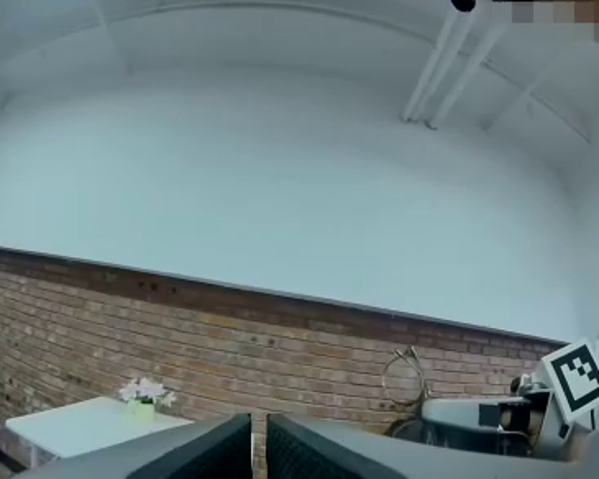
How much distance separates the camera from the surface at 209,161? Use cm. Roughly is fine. about 130 cm
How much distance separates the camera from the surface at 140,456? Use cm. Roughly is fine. about 5 cm
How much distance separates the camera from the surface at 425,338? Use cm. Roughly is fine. about 123 cm
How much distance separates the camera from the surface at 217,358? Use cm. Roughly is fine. about 101 cm
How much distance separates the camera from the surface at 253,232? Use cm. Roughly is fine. about 116 cm
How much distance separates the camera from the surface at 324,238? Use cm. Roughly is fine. about 121 cm
